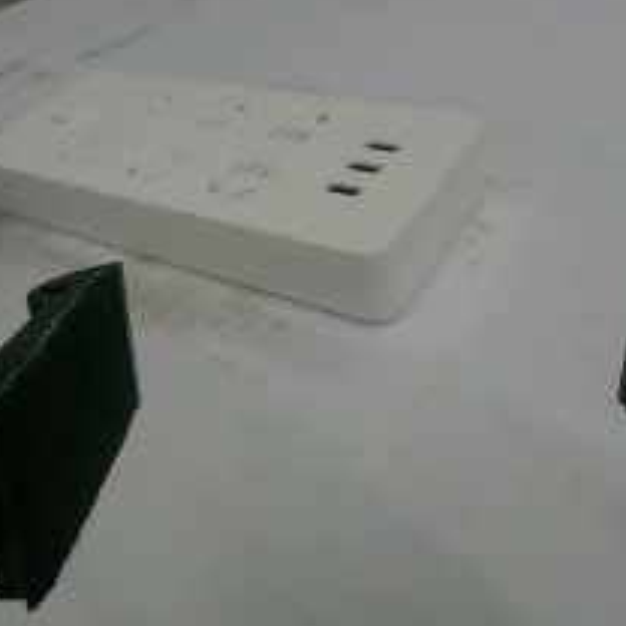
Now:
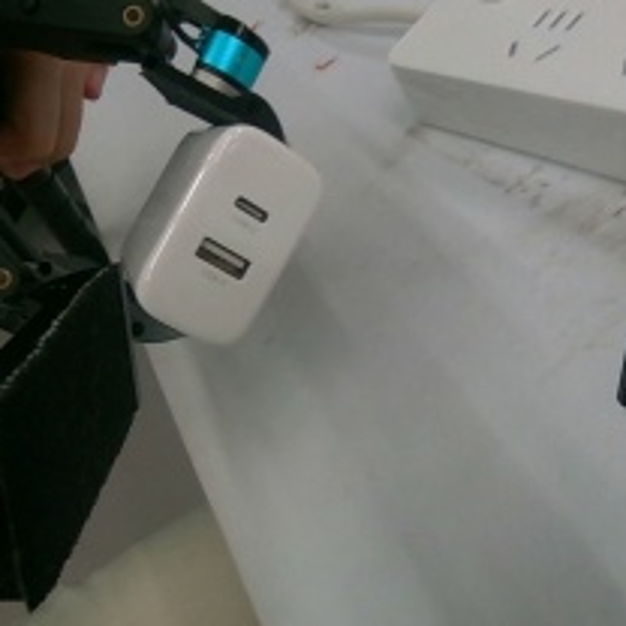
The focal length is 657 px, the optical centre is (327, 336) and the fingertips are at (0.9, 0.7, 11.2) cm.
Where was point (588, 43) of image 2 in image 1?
[111, 155]
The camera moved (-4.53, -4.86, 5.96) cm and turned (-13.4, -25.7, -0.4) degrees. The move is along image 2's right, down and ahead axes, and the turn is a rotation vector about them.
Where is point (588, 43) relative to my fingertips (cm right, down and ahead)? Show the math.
In image 1: (111, 155)
Lens distortion: small
Without the rotation = (111, 155) rotated by (13.4, 25.7, 0.4) degrees = (411, -15)
Disparity in x = 411 − 588 = -177 px
Pixels from centre = 411 − 327 = 84 px
Depth = (focal length × move right − pixels from centre × move ahead) / disparity = (657 × (-4.53) − 84 × 5.96) / (-177) = (-2976.21 − 500.64) / (-177) = -3476.85 / (-177) = 19.6 cm
Right of the camera = (x − centre x) × depth / focal length = (588 − 327) × 19.6 / 657 = 7.8 cm
Down from the camera = (y − centre y) × depth / focal length = (43 − 336) × 19.6 / 657 = -8.7 cm
Offset = (right, down, depth) − fingertips = (7.8, -8.7, 19.6) − (0.9, 0.7, 11.2) = (6.9, -9.4, 8.4) cm
Would closing now pinch that exact spot? no
